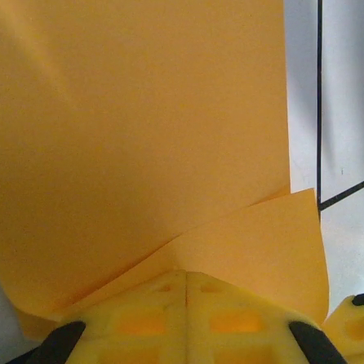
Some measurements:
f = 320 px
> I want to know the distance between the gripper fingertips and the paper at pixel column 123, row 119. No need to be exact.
5 cm
